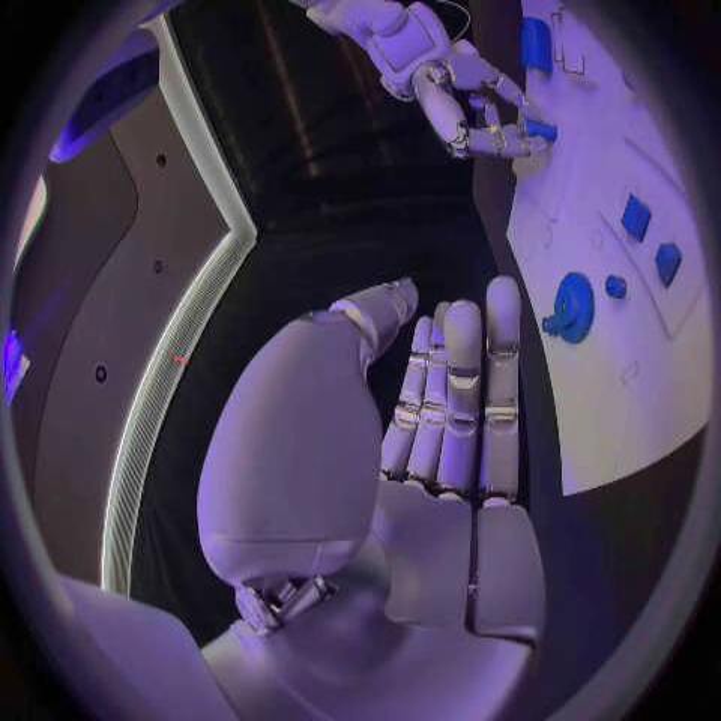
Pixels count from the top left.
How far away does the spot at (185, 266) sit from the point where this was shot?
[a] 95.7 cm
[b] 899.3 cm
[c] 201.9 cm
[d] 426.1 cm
a
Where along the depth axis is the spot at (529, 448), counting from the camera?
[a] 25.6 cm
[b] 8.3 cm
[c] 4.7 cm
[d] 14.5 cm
a
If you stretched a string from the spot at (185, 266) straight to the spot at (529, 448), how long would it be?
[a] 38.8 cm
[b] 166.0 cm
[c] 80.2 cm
b
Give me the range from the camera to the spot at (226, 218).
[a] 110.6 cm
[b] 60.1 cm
a
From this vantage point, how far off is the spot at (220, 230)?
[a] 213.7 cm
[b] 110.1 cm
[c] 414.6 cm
b
